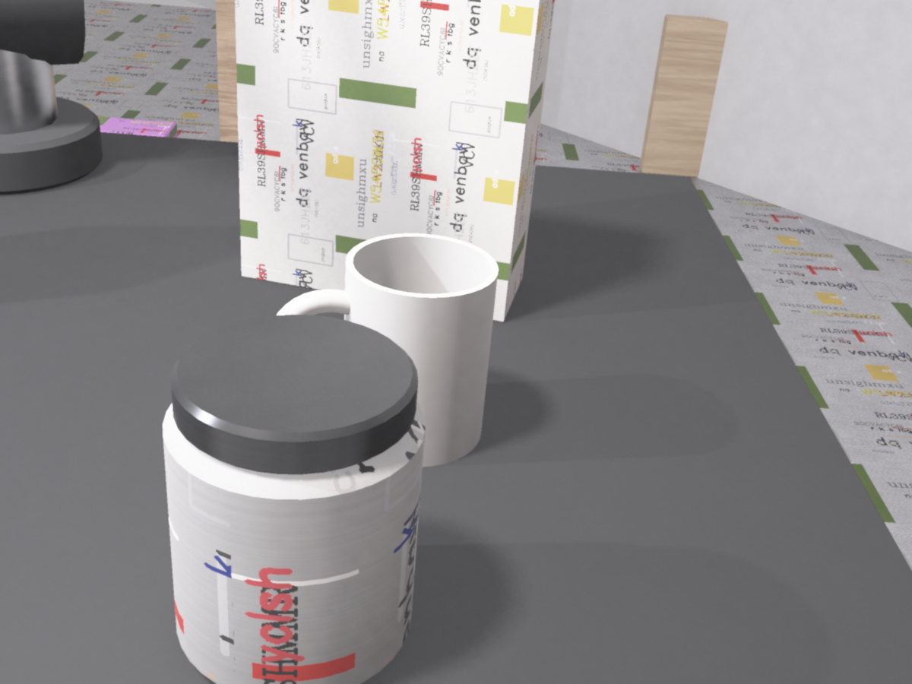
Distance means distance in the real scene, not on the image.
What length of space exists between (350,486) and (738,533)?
21.2cm

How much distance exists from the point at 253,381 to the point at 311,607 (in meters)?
0.07

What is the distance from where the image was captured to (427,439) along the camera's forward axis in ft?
1.53

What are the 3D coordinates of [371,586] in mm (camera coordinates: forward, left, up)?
(333, 27, -78)

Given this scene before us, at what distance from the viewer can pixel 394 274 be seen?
19.50 inches

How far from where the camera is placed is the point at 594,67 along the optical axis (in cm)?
329.1

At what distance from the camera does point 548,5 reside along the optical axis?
0.56m

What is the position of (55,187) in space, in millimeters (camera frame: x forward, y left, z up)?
(737, 285, 110)

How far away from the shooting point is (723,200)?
2980mm

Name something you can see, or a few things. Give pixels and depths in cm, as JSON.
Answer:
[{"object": "mug", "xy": [425, 324], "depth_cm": 43.8}]

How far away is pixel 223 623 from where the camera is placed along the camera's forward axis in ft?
1.09

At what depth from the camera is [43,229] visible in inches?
26.52

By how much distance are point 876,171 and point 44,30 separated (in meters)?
2.48

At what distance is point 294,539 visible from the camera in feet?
1.02

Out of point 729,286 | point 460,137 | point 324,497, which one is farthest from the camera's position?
point 729,286

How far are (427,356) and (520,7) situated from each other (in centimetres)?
19.7

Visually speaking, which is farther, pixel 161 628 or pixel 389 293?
pixel 389 293

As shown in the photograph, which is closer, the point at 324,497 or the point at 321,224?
the point at 324,497
